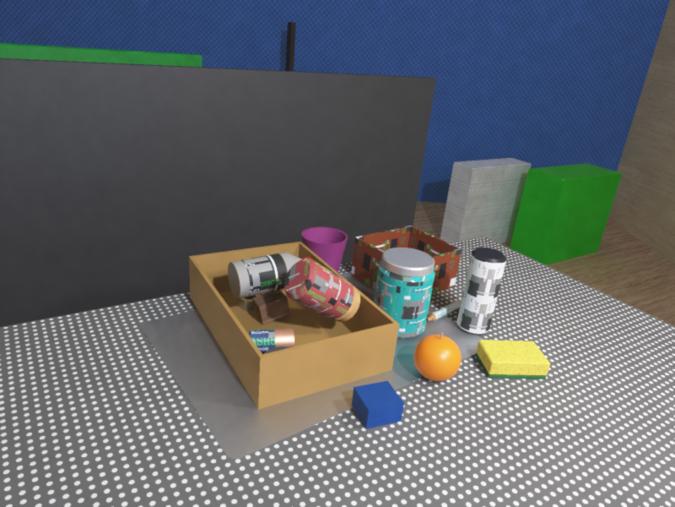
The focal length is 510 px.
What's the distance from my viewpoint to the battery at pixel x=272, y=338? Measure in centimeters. 71.1 centimetres
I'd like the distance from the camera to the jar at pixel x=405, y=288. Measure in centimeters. 75.8 centimetres
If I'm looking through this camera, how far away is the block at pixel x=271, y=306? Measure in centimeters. 78.4 centimetres
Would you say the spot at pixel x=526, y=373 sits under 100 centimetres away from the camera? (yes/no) yes
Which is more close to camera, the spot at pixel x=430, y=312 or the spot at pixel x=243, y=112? the spot at pixel x=430, y=312
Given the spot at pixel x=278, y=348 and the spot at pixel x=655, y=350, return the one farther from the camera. the spot at pixel x=655, y=350
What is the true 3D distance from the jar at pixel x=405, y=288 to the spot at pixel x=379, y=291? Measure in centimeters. 4.8 centimetres
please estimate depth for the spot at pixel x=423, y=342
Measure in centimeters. 69.8 centimetres
